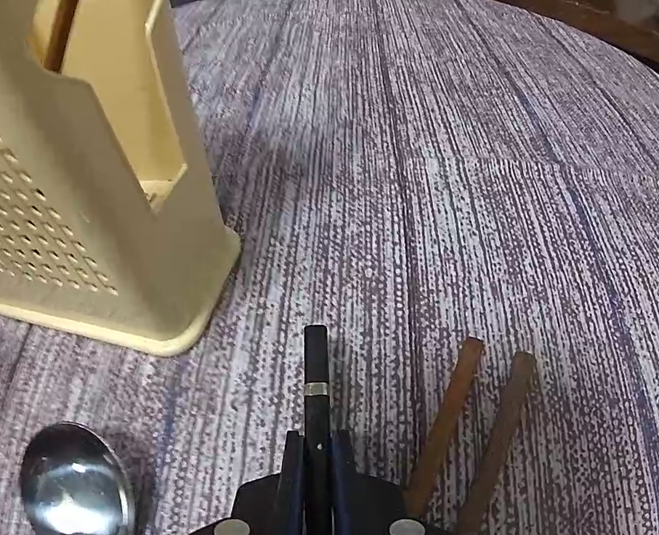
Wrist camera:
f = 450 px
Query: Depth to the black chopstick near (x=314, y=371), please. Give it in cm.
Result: 13.3 centimeters
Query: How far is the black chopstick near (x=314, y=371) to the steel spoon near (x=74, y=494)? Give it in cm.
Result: 8.4 centimeters
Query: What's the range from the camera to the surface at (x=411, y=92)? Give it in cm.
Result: 25.9 centimeters
